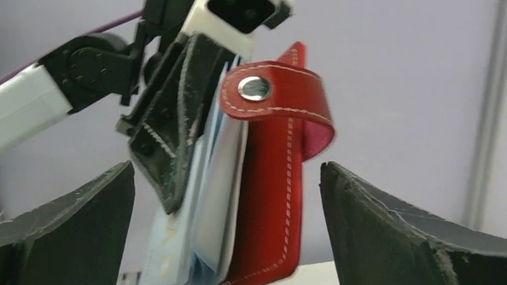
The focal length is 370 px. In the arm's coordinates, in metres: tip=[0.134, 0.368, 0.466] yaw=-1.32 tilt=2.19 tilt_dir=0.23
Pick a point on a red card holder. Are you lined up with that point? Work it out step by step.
Red card holder: pixel (260, 249)
Where the gripper would land if lowered straight down: (228, 228)
Error right in the image ≈ 0.013 m
Error up in the image ≈ -0.014 m
Image right, in the arm's axes = (cos(yaw), sin(yaw)) = (cos(-1.32), sin(-1.32)) = (0.248, -0.969)
Image up, in the arm's axes = (-sin(yaw), cos(yaw)) = (0.969, 0.248)
Move = error right * image right + error up * image up = 0.013 * (0.248, -0.969) + (-0.014) * (0.969, 0.248) = (-0.010, -0.016) m
New position = tip + move = (0.134, 0.368) + (-0.010, -0.016) = (0.124, 0.352) m
Distance to move = sqrt((-0.010)^2 + (-0.016)^2) = 0.019 m
Lined up (within 0.02 m)? 0.019 < 0.02, so yes
